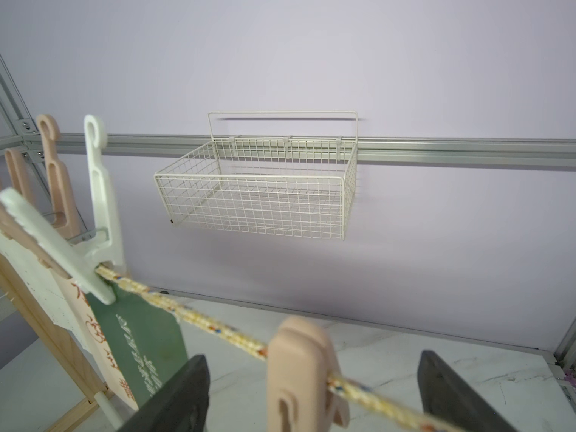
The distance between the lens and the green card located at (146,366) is 16.2 cm.
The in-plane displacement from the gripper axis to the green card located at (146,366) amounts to 10.6 cm left and 6.2 cm down.
